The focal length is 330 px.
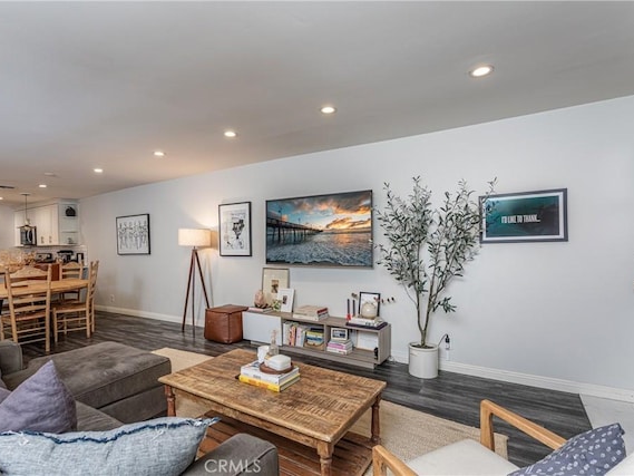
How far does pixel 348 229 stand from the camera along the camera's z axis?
3773mm

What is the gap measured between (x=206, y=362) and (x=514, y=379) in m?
2.68

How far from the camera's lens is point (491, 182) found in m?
3.14

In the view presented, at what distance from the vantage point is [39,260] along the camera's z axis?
726 centimetres

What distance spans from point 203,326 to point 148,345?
1.01 meters

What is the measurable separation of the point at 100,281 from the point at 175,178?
309cm

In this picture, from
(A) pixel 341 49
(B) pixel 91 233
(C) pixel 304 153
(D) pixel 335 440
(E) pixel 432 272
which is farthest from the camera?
(B) pixel 91 233

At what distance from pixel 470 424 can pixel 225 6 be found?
2930 mm

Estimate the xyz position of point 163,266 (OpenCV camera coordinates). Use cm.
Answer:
(-267, 50, 564)

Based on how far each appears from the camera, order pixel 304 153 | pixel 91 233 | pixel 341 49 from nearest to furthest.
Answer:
1. pixel 341 49
2. pixel 304 153
3. pixel 91 233

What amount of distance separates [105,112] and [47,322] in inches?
116

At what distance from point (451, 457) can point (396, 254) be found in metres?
2.32

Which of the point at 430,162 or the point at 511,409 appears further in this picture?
the point at 430,162

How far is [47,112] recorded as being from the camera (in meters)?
2.56

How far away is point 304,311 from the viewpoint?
12.7 feet

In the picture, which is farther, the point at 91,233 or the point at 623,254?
the point at 91,233

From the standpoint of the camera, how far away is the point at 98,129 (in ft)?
9.85

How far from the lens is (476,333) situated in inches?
126

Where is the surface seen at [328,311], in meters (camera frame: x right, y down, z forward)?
(0.13, 0.88, 3.98)

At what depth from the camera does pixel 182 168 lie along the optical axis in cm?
470

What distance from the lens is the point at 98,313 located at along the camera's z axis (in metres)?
6.24

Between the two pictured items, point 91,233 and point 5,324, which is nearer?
point 5,324

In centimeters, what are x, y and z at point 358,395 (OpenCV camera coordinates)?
(23, 88, 188)
